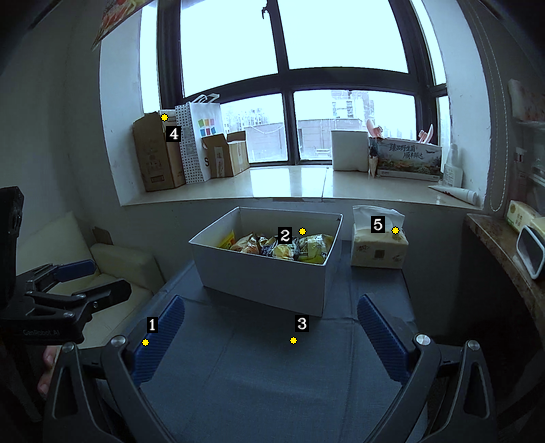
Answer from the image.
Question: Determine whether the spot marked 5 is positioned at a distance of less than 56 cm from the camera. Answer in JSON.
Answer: {"estimate": true}

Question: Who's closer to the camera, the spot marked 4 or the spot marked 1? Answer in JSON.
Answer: {"estimate": "spot marked 1"}

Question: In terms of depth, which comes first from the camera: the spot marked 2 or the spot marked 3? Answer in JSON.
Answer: {"estimate": "spot marked 3"}

